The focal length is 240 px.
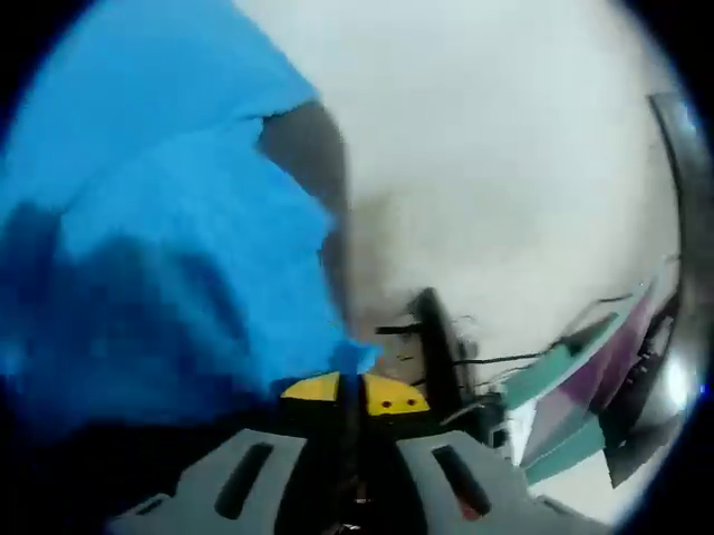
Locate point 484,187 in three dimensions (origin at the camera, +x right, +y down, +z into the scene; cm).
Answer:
(40.2, -24.6, 62.7)

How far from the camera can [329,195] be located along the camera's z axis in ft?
0.899

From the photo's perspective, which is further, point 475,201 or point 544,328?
point 544,328

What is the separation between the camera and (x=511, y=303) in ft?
3.340

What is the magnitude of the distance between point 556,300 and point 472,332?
22.48 inches

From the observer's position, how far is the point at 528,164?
545 millimetres

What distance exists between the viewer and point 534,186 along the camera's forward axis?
592 millimetres

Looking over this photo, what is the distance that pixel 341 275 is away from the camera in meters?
0.223

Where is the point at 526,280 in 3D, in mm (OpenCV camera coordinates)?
(799, 64, 897)

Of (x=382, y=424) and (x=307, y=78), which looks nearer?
(x=382, y=424)

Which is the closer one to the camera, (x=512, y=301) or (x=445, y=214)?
(x=445, y=214)

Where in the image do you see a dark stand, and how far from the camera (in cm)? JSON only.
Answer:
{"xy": [435, 346], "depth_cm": 84.6}

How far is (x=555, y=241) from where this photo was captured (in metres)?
0.732

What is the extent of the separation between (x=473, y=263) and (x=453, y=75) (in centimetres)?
68.2

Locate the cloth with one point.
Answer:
(167, 246)

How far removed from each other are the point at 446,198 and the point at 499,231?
259 millimetres

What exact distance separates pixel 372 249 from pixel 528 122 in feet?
2.258

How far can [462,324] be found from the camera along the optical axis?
3.720 ft

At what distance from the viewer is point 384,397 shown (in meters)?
0.088
